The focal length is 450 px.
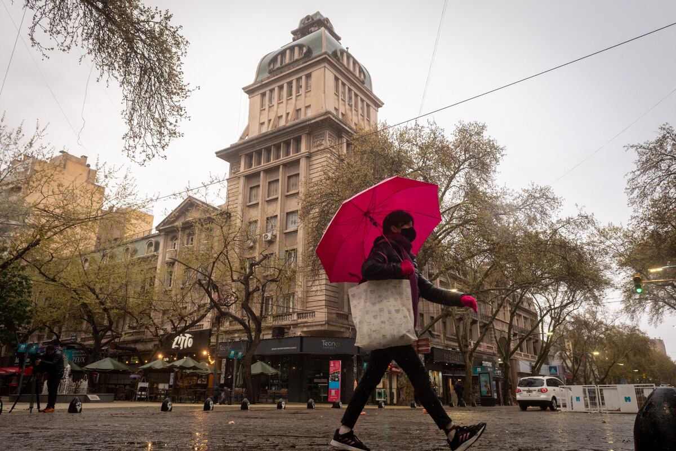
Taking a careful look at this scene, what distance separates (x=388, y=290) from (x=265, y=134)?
3340cm

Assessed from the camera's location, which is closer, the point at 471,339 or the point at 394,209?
the point at 394,209

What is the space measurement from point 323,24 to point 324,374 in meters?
32.3

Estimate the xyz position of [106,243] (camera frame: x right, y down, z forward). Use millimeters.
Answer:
(-14983, 1150, 29125)

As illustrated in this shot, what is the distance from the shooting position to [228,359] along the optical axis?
32.1 metres

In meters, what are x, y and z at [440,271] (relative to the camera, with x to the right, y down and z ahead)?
(5.06, 2.27, 22.25)

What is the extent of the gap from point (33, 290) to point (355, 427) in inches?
1346

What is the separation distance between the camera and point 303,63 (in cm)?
3678

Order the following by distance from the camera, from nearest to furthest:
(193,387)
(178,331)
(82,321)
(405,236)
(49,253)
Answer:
(405,236), (49,253), (178,331), (193,387), (82,321)

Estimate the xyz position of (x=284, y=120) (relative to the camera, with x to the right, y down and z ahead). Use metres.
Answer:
(-4.35, -8.54, 36.72)

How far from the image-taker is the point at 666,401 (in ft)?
6.33

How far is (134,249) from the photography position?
3138 centimetres

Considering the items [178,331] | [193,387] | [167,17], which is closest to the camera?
[167,17]

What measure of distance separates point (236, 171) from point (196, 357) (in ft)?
49.3

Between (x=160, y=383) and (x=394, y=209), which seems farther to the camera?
(x=160, y=383)

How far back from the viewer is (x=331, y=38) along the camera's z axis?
40031 mm

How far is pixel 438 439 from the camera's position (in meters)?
4.77

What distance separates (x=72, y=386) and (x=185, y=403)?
23.3 feet

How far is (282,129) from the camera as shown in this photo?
3434 cm

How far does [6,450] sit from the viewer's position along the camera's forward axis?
332cm

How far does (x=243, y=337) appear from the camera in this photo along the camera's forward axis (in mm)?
31828

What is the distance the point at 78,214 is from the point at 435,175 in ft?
49.6

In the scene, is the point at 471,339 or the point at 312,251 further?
the point at 471,339
